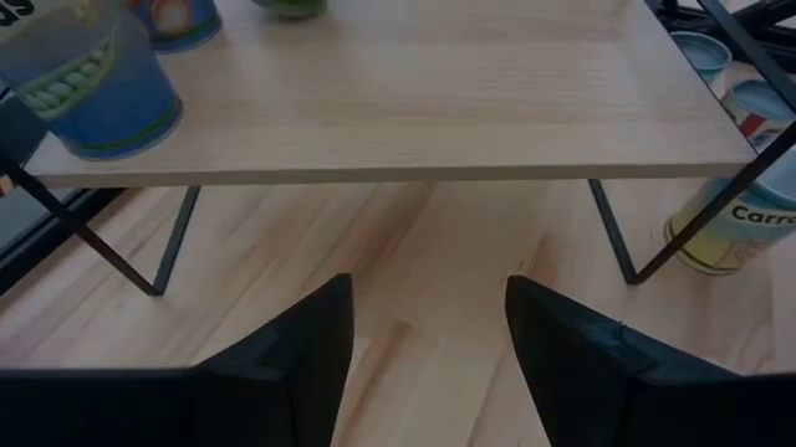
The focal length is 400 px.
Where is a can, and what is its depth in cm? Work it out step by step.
Location: (83, 75)
Edge pixels: (25, 103), (145, 39)
Span in the image = √((145 - 25)² + (103 - 39)²) = 136 px
Actual span ≈ 6.3 cm
Distance from the camera = focal length · actual span / span in the image = 400 · 6.3 / 136 = 18.5 cm
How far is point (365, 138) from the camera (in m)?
0.228
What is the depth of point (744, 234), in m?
0.299
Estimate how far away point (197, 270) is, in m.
0.348
